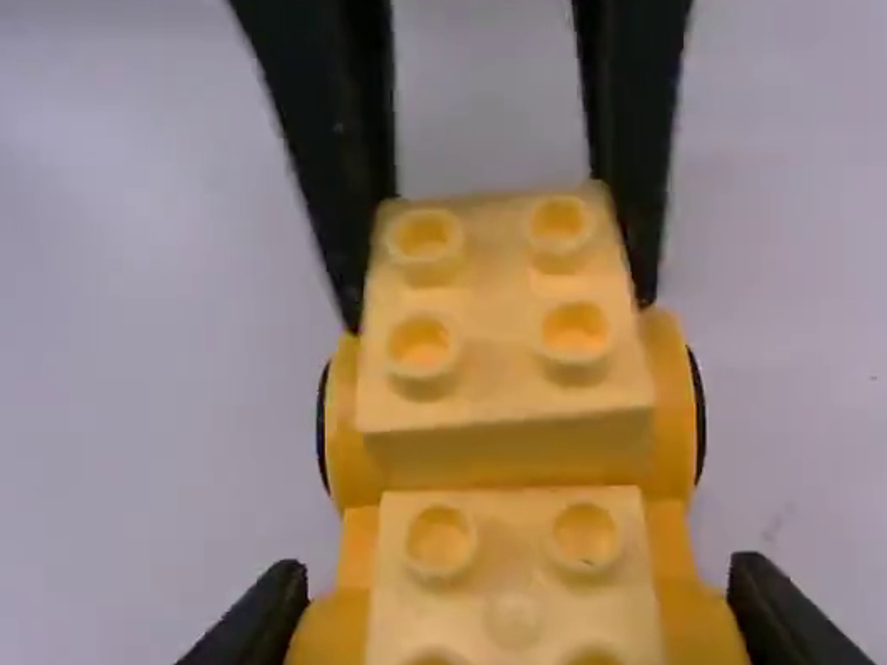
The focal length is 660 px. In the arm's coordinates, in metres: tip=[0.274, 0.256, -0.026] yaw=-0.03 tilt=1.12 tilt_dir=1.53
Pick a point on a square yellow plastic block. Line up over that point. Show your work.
Square yellow plastic block: at (499, 270)
Going straight down, the gripper lands at: (530, 598)
Error right in the image ≈ -0.005 m
Error up in the image ≈ 0.030 m
Image right, in the arm's axes = (cos(yaw), sin(yaw)) = (cos(-0.03), sin(-0.03)) = (1.000, -0.030)
Image up, in the arm's axes = (-sin(yaw), cos(yaw)) = (0.030, 1.000)
Move = error right · image right + error up · image up = -0.005 · (1.000, -0.030) + 0.030 · (0.030, 1.000) = (-0.004, 0.030) m
Goal = tip + move = (0.274, 0.256) + (-0.004, 0.030) = (0.270, 0.286) m
Length of the move = √((-0.004)² + 0.030²) = 0.030 m
Lined up already (within 0.02 m)? 0.030 ≥ 0.02, so no
